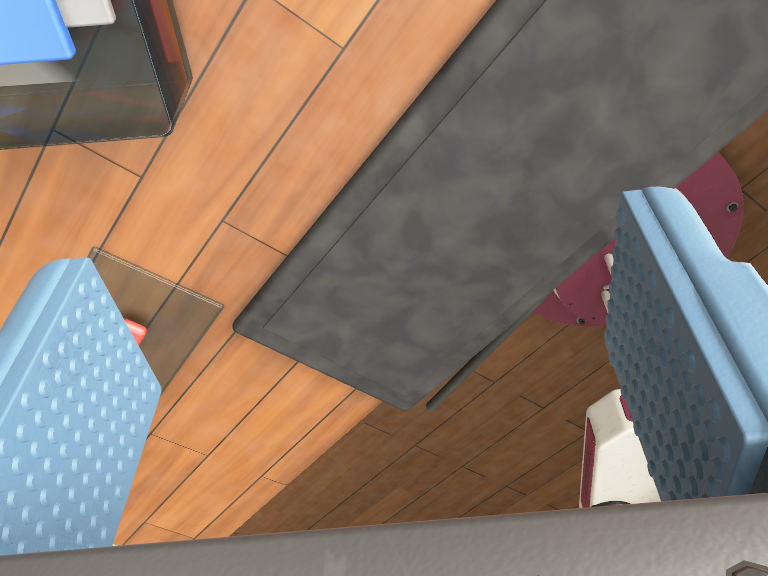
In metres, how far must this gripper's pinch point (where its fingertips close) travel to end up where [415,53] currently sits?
0.439

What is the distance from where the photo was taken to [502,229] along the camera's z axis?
0.621m

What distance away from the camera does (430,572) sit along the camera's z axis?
0.203ft

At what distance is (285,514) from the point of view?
2.423m

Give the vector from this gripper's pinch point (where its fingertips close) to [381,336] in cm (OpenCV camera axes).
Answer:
(0.2, 4.9, 58.0)

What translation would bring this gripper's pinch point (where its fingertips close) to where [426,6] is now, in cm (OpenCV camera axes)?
(3.6, -21.4, 37.3)

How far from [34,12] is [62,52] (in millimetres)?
30

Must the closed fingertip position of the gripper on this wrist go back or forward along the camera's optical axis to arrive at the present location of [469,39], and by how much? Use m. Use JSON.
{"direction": "forward", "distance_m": 0.381}

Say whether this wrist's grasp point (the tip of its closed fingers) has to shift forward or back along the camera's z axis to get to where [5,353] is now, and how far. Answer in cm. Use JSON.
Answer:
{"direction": "back", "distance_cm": 2.7}

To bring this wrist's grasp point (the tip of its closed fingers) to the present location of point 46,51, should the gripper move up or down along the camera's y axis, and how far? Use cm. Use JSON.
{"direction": "up", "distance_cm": 17.4}

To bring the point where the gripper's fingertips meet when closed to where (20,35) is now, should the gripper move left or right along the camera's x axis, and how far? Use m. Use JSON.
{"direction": "left", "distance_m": 0.255}

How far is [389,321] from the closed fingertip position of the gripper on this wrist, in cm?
56.7

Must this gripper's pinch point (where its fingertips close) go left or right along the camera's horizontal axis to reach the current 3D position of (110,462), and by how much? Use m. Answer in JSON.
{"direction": "left", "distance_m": 0.046}

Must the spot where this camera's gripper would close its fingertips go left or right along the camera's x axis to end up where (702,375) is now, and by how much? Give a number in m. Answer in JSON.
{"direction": "right", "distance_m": 0.045}

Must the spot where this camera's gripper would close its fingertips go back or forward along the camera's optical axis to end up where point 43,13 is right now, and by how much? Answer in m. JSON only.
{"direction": "forward", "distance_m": 0.336}

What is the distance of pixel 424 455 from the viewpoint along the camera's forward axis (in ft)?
7.197

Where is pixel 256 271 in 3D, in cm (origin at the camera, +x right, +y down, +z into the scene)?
(-12.8, -1.7, 67.2)

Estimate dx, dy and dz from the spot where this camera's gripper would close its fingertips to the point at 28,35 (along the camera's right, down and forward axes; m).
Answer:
(-0.249, -0.182, 0.346)

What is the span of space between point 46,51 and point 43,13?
0.028 meters

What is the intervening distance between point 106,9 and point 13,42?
0.235 ft
